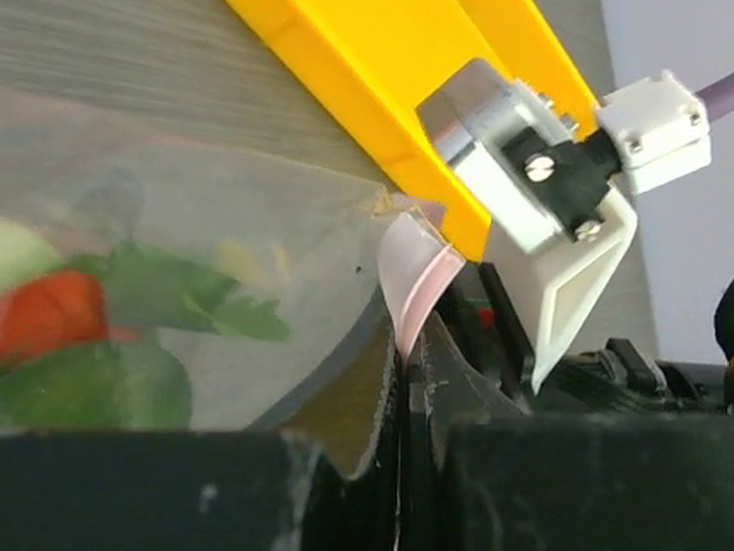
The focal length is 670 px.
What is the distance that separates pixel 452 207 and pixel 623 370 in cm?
30.8

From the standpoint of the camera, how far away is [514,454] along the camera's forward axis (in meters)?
0.036

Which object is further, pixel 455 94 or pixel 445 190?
pixel 445 190

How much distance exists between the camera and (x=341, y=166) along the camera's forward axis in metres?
0.487

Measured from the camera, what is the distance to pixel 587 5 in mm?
834

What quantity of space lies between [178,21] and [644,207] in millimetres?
672

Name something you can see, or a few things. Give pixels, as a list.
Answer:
- bag [219,233]

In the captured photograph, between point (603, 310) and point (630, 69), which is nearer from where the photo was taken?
point (603, 310)

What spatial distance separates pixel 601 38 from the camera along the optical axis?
84.9 cm

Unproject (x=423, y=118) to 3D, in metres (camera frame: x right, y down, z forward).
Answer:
(0.014, -0.038, 0.161)

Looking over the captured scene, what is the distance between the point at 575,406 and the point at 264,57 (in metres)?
0.347

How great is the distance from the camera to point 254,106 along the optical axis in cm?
44.2

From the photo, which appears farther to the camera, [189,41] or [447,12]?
[447,12]

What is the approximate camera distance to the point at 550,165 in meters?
0.142

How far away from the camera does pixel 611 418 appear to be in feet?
0.114

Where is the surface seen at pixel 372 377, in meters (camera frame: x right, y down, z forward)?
(0.001, 0.015, 0.104)

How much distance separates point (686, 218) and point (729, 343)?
2.298ft

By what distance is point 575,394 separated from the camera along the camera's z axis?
0.629 feet
